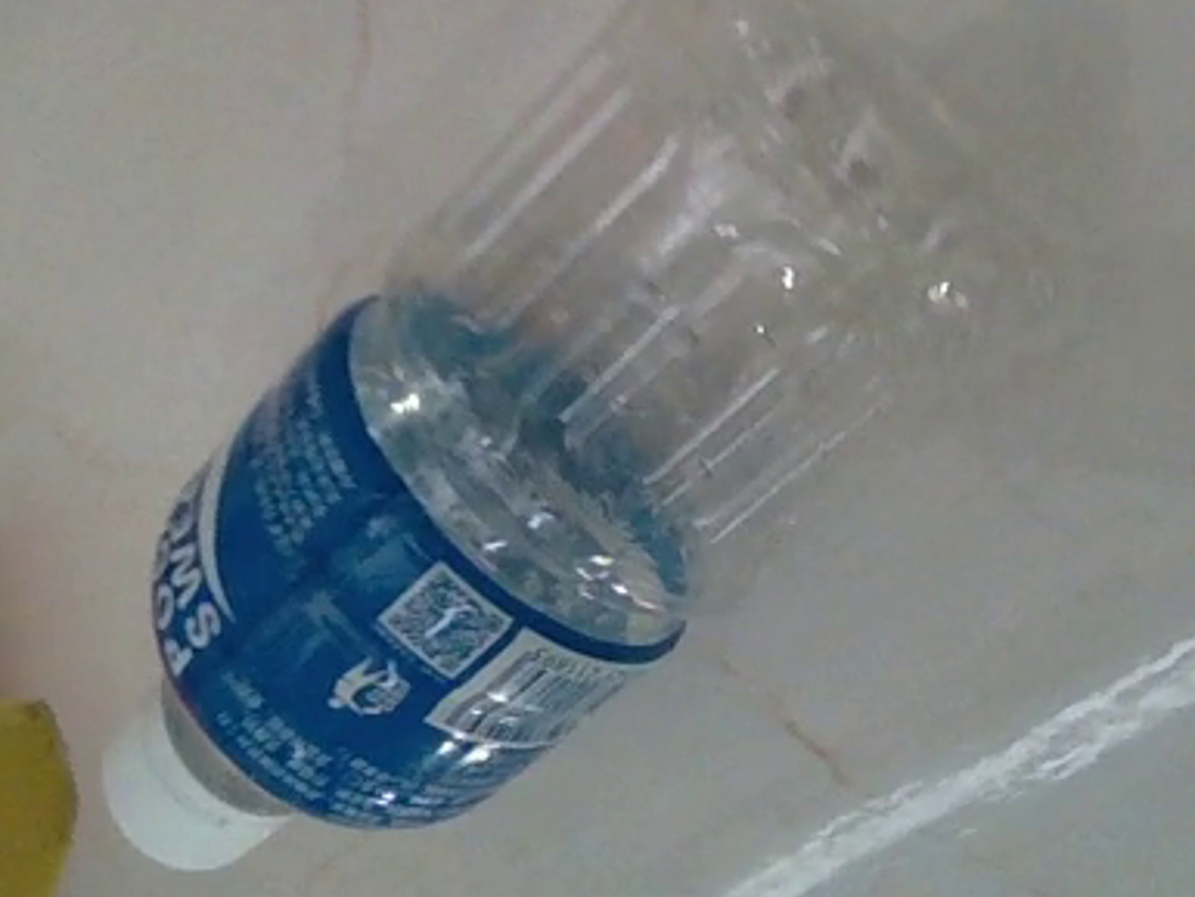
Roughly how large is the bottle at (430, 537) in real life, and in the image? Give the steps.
Actual size: about 16.1 cm
Opposite edges: (125, 828), (917, 75)
Size in the image = sqrt((917 - 125)^2 + (828 - 75)^2) = 1093 px
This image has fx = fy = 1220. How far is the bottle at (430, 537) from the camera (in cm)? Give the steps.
Distance = focal length * actual size / size in the image = 1220 * 16.1 / 1093 = 18.0 cm
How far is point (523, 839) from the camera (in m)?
0.218
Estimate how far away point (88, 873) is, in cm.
24.9
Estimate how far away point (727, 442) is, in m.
0.192
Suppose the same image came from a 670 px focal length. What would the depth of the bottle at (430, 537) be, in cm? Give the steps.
Distance = focal length * actual size / size in the image = 670 * 16.1 / 1093 = 9.9 cm
